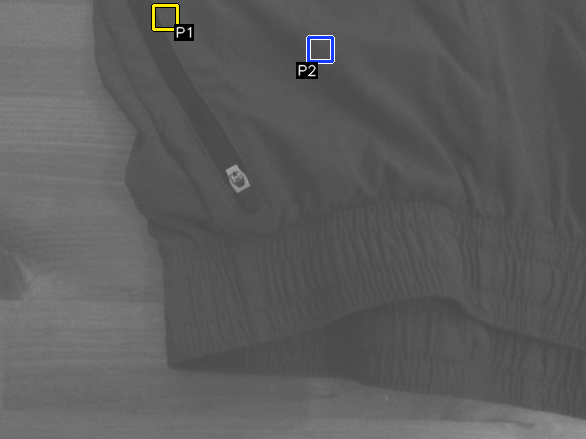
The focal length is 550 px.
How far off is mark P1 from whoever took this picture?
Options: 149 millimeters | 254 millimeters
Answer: 254 millimeters
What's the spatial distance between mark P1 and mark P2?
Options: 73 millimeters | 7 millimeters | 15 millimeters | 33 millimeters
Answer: 73 millimeters
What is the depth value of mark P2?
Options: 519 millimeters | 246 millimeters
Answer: 246 millimeters
